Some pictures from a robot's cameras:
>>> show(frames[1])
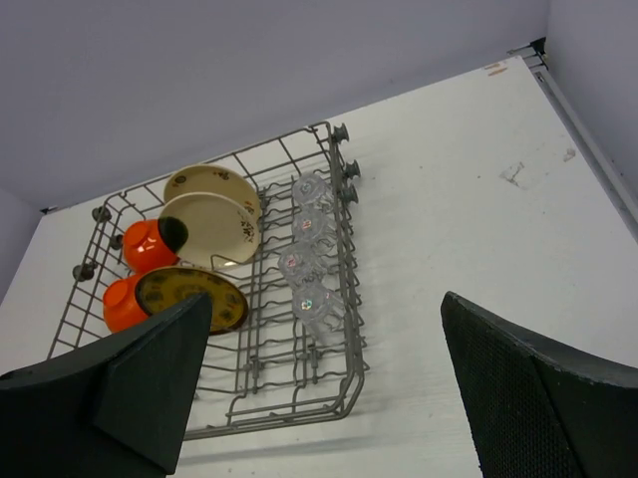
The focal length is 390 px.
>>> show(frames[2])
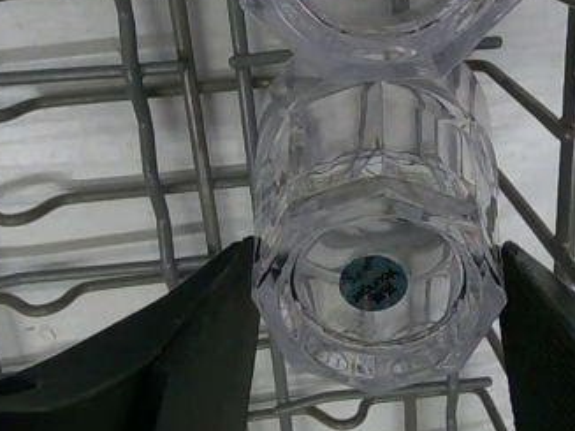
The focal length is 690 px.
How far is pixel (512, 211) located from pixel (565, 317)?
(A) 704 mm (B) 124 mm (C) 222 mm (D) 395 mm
(B)
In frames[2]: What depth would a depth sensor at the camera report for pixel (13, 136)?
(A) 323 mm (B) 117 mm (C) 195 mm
(C)
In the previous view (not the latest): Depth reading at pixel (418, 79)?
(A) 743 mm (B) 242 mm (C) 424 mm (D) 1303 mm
(A)
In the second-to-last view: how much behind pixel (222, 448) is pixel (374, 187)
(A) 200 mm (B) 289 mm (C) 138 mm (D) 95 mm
(C)
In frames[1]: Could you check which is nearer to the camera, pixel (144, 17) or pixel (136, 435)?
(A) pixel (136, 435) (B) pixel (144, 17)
(A)
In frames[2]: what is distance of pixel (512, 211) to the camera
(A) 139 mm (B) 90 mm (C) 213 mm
(C)
